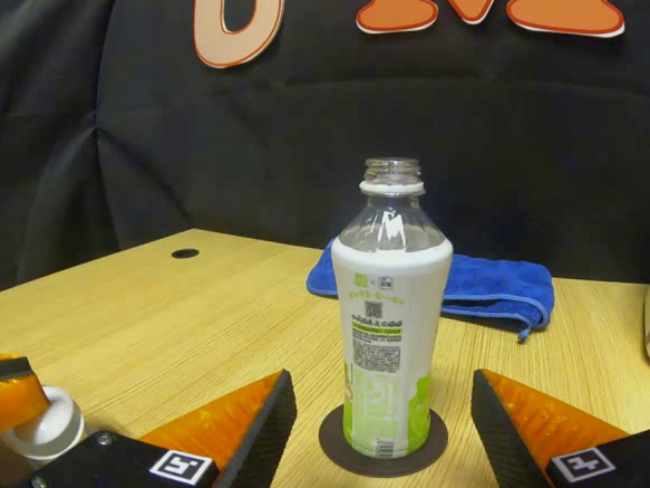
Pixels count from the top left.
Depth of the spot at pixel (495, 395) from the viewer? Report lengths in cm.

I'd say 11.3 cm.

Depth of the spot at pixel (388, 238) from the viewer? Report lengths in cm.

I'd say 14.5 cm.

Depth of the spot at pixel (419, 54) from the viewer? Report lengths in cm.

I'd say 37.3 cm.

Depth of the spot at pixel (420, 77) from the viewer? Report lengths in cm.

I'd say 38.7 cm.

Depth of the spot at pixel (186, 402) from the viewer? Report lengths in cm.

I'd say 25.0 cm.

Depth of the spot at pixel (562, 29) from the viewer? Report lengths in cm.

I'd say 26.4 cm.

